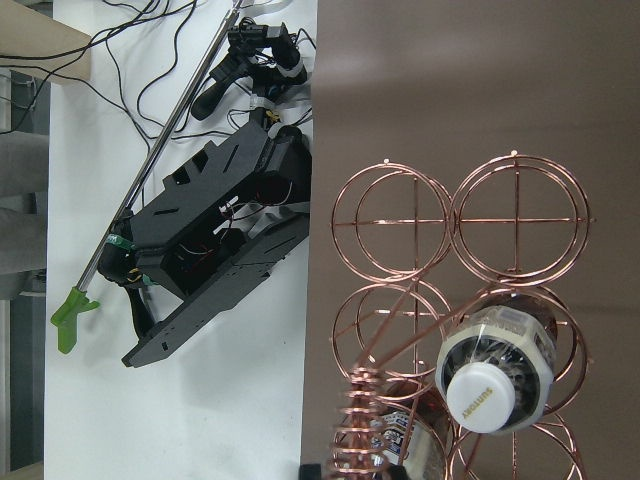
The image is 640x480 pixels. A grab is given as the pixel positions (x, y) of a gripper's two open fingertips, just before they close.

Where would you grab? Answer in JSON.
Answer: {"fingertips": [[429, 214], [480, 224]]}

